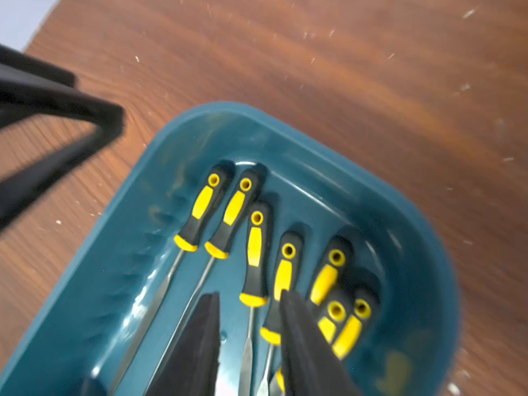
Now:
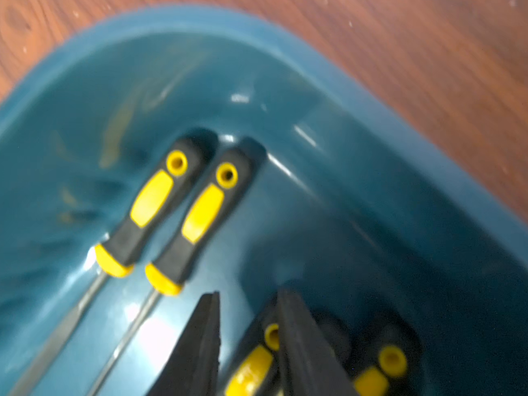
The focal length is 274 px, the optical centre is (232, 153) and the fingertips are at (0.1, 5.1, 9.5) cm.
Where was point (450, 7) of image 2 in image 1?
[356, 66]
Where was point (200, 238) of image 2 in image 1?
[235, 222]
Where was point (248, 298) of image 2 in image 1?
[267, 253]
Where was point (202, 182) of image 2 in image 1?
[232, 190]
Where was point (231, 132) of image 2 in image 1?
[244, 160]
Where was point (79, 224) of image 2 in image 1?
[164, 225]
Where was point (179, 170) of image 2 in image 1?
[215, 183]
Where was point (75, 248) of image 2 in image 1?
[164, 240]
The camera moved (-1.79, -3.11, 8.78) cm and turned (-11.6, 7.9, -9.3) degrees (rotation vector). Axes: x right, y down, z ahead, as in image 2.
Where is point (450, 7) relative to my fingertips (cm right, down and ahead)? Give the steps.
Match in image 1: (356, 66)
Lens distortion: small
With the camera's turn undone = (356, 66) rotated by (11.6, -7.9, 9.3) degrees = (338, 27)
Disparity in x = 338 - 450 = -112 px
Pixels from centre = 338 - 232 = 106 px
Depth = (focal length * move right - pixels from centre * move ahead) / disparity = (274 * (-1.79) - 106 * 8.78) / (-112) = (-490.46 - 930.68) / (-112) = -1421.14 / (-112) = 12.7 cm
Right of the camera ~ 10.1 cm
Down from the camera ~ -6.3 cm
Offset = (right, down, depth) - fingertips = (10.1, -6.3, 12.7) - (0.1, 5.1, 9.5) = (10.0, -11.4, 3.2) cm
Is that point where the fingertips would close? no
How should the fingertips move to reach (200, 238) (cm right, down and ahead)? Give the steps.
Match in image 1: (235, 222)
Lens distortion: small
With the camera's turn undone = (235, 222) rotated by (11.6, -7.9, 9.3) degrees = (191, 162)
Disparity in y = 162 - 238 = -76 px
Pixels from centre = 162 - 153 = 9 px
Depth = (focal length * move down - pixels from centre * move ahead) / disparity = (274 * (-3.11) - 9 * 8.78) / (-76) = (-852.14 - 79.02) / (-76) = -931.16 / (-76) = 12.3 cm
Right of the camera ~ -1.4 cm
Down from the camera ~ 3.5 cm
Offset = (right, down, depth) - fingertips = (-1.4, 3.5, 12.3) - (0.1, 5.1, 9.5) = (-1.5, -1.6, 2.8) cm
Is that point where the fingertips would close? no
